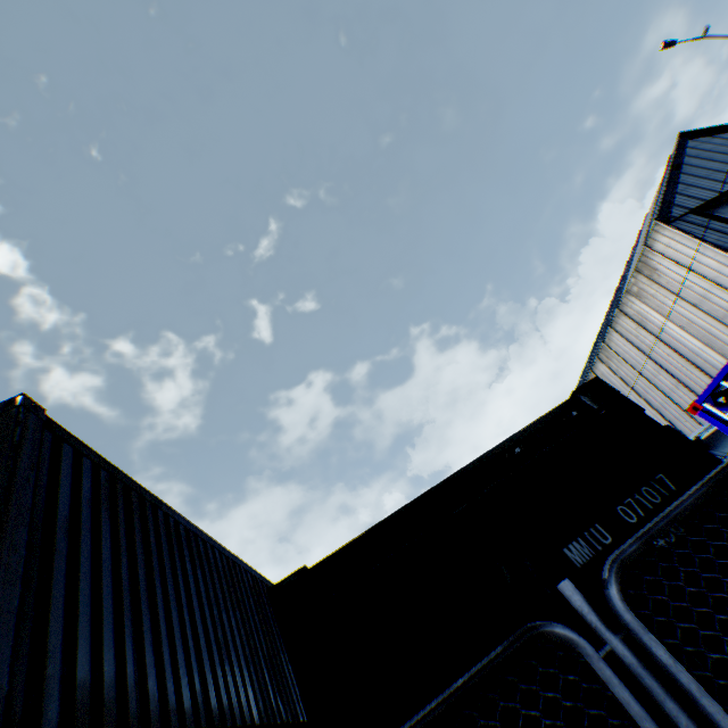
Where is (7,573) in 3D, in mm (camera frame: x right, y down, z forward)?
(-2463, 1449, 2514)

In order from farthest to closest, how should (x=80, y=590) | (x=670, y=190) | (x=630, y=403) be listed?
(x=670, y=190)
(x=80, y=590)
(x=630, y=403)

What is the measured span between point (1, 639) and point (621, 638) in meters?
3.53

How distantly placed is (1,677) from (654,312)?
26.3 metres

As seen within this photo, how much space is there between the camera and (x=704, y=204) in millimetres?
19422

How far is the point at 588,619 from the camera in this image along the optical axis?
5.31 feet

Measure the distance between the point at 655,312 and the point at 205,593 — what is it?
2462 cm

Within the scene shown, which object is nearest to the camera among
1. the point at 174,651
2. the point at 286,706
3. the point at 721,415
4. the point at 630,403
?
the point at 630,403

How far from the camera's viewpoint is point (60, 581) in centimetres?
298

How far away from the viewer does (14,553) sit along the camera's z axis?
104 inches

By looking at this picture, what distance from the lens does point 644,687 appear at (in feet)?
4.78

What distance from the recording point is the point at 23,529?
111 inches

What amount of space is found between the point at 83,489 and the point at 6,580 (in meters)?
1.46

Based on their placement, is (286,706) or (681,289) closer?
(286,706)

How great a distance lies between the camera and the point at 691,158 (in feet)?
76.2

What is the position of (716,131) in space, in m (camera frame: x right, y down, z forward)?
(24.38, -16.11, 25.20)

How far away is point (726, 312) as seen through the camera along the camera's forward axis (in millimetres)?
16766

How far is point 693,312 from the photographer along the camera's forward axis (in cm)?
1823

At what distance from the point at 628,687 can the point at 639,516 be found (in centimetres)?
81

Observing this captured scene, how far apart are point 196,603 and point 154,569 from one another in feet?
3.19

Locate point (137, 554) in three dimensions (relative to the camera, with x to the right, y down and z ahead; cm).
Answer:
(-260, 218, 417)

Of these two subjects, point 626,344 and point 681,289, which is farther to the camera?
point 626,344
